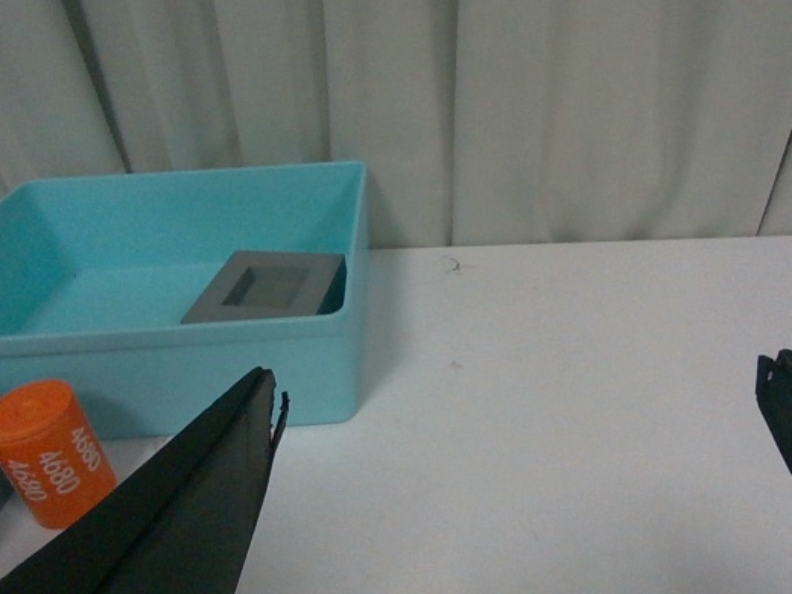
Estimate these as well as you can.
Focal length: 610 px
Toward the matte gray square-recessed cube seen at 257,283, the cylinder seen at 35,427 must move in the image in this vertical direction: up.
Compared with the cylinder seen at 35,427, the jaws are further to the right in the image.
If the robot picked up the matte gray square-recessed cube seen at 257,283, it would carry it to the cylinder seen at 35,427 by moving it to the left in the frame.
